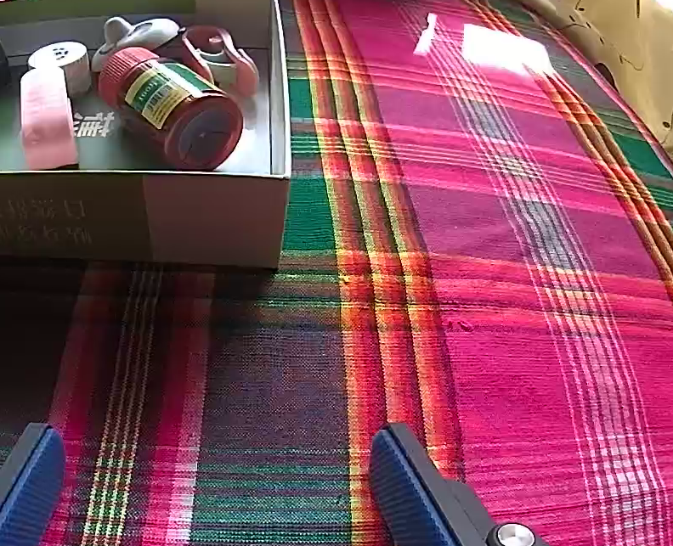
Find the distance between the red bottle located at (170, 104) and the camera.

15.3 centimeters

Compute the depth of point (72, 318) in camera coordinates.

13.3 centimeters

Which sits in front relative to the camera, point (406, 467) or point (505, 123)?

point (406, 467)

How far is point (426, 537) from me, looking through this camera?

8.3 centimeters

